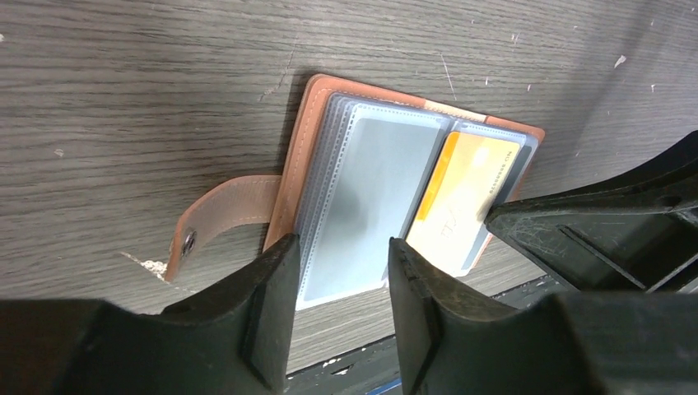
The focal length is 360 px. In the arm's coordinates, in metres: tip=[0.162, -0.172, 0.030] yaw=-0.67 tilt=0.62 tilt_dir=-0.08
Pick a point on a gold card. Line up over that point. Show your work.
Gold card: at (476, 160)
Going straight down, the gripper lands at: (335, 234)
Offset right in the picture ≈ 0.080 m
Offset up in the picture ≈ 0.018 m
Picture right, in the arm's axes = (cos(yaw), sin(yaw)) = (cos(-0.67), sin(-0.67)) = (0.784, -0.621)
Picture up, in the arm's axes = (-sin(yaw), cos(yaw)) = (0.621, 0.784)
Move = offset right · picture right + offset up · picture up = 0.080 · (0.784, -0.621) + 0.018 · (0.621, 0.784) = (0.074, -0.036) m
Goal = tip + move = (0.162, -0.172) + (0.074, -0.036) = (0.236, -0.208) m
Length of the move = √(0.074² + (-0.036)²) = 0.082 m
Lined up to begin with (within 0.02 m)? 0.082 ≥ 0.02, so no
